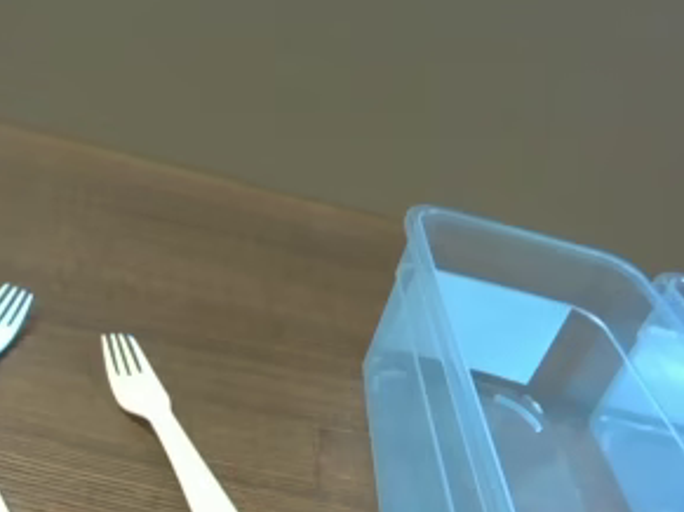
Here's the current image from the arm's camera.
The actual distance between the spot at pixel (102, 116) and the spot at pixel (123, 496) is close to 0.369 m.
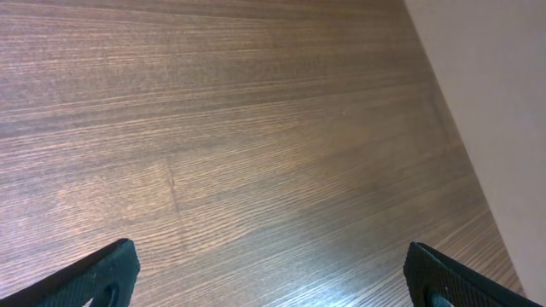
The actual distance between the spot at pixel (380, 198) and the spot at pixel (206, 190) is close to 0.238 m.
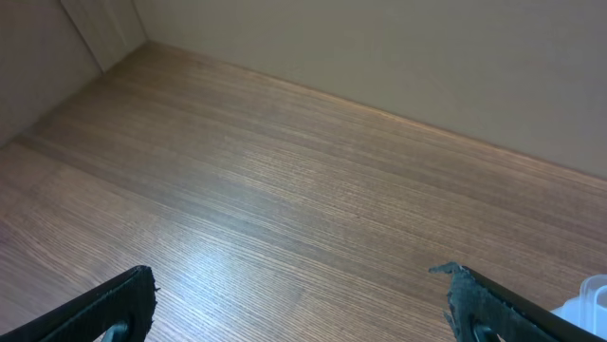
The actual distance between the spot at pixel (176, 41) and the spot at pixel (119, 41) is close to 0.095 m.
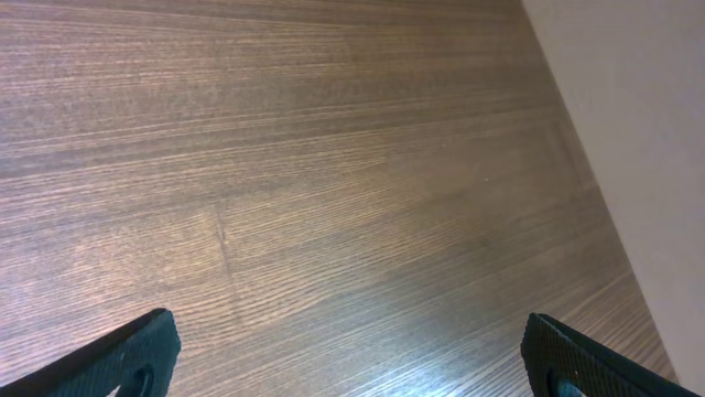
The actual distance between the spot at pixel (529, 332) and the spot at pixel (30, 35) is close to 0.354 m.
